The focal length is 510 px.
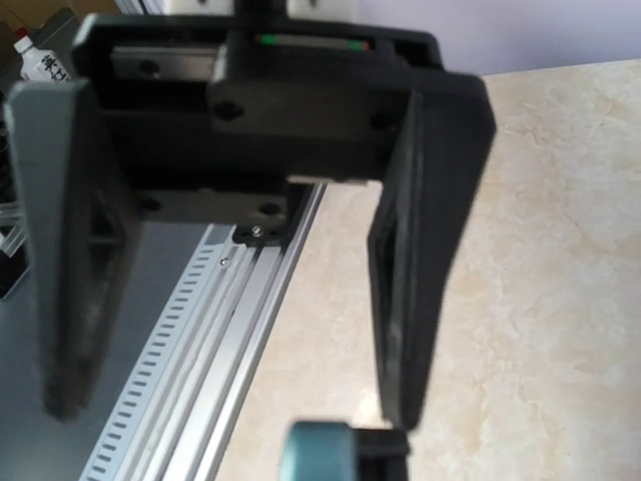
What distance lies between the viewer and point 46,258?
0.103 metres

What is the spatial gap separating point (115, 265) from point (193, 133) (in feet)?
0.147

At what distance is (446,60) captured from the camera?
0.644 meters

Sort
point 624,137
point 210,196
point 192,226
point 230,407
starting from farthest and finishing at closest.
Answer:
point 192,226
point 624,137
point 230,407
point 210,196

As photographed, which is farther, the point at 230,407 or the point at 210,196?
the point at 230,407

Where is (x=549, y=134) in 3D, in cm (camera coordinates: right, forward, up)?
(23.6, 48.4, 10.7)

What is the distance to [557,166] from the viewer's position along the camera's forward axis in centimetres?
45.2

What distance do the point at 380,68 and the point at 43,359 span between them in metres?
0.102

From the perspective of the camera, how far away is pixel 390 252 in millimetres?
149

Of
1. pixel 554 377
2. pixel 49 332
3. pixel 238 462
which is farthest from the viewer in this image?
pixel 238 462

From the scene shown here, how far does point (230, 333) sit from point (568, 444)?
0.298m

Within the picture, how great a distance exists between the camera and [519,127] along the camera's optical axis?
0.508m

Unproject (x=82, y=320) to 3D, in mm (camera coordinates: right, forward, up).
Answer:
(-58, 119, -20)

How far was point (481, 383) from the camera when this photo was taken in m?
0.342

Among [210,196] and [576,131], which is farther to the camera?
[576,131]

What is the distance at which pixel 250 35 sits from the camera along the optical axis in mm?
124

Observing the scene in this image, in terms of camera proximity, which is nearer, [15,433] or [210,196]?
[210,196]

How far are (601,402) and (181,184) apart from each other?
0.969 feet

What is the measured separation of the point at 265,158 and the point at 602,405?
0.280 metres

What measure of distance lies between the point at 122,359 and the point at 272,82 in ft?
1.455

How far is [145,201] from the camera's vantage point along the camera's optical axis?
15.8 cm

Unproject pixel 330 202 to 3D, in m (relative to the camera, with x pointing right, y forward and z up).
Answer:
(0.015, 0.538, 0.040)

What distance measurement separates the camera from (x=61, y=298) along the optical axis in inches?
4.08
